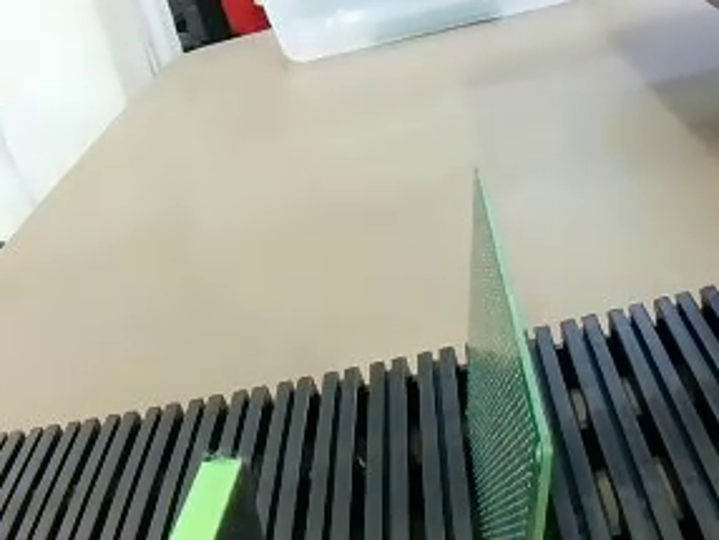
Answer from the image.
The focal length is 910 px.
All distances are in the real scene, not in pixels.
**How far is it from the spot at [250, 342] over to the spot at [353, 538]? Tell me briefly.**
I'd say 15.6 cm.

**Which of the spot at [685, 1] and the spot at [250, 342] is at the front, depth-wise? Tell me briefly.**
I'd say the spot at [250, 342].

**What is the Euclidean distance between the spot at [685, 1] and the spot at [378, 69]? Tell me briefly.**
My estimate is 26.3 cm.

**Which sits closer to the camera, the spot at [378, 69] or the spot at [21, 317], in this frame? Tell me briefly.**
The spot at [21, 317].

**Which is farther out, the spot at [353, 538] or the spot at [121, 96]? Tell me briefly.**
The spot at [121, 96], it's more distant.

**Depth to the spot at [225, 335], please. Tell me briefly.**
Looks like 38.8 cm.

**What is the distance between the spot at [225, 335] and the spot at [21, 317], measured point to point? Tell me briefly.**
They're about 15.0 cm apart.

